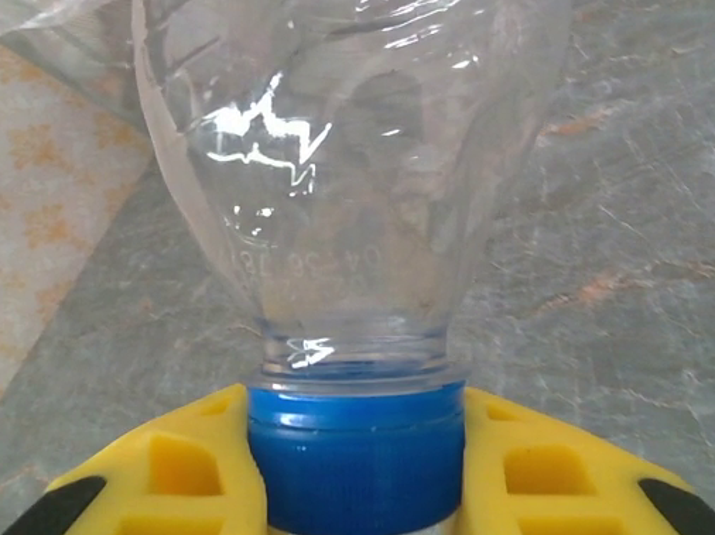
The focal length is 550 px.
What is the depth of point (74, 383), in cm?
47.7
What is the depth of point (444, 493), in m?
0.070
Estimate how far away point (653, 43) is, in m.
0.301
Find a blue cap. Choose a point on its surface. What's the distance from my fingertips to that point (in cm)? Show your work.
Where the fingertips would meet: at (372, 417), depth ≈ 9.3 cm
Blue cap: at (356, 467), depth ≈ 6.5 cm
Ahead = object depth − fingertip depth = 6.5 − 9.3 = -2.8 cm
Right of the fingertips ≈ -0.2 cm
Down from the fingertips ≈ -0.5 cm
Total distance = √(ahead² + right² + down²) = √((-2.8)² + (-0.2)² + (-0.5)²) = 2.9 cm
